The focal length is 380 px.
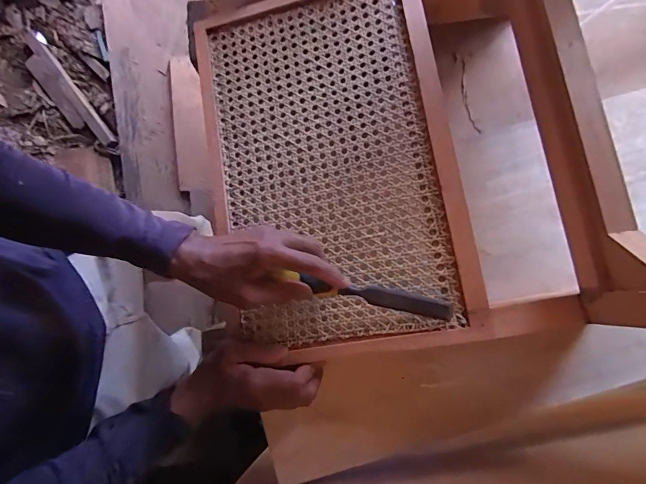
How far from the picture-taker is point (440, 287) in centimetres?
42.6

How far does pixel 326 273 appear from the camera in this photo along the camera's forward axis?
15.14 inches

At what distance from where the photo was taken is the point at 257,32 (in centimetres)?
51.3

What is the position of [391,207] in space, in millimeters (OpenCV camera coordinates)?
(82, -41, 449)

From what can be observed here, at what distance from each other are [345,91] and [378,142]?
8.2 centimetres

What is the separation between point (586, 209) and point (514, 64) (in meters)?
0.29

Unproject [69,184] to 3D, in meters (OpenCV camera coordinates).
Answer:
(-0.254, -0.058, 0.376)

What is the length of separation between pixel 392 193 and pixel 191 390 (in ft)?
1.06

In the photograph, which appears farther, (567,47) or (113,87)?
(113,87)

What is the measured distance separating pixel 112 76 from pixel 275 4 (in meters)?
1.04

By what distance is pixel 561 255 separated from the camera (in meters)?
0.51

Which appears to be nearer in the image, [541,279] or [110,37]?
[541,279]

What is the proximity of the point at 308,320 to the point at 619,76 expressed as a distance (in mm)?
585

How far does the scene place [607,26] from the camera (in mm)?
578

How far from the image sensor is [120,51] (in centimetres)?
130.3

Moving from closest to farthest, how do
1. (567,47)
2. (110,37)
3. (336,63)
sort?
1. (567,47)
2. (336,63)
3. (110,37)

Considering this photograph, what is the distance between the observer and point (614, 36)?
1.898 ft

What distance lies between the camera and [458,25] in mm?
572

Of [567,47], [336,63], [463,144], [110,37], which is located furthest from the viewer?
[110,37]

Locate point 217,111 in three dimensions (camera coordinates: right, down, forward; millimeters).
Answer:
(-144, -178, 512)

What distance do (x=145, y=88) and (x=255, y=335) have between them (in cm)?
120.7

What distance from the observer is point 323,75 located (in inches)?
19.19
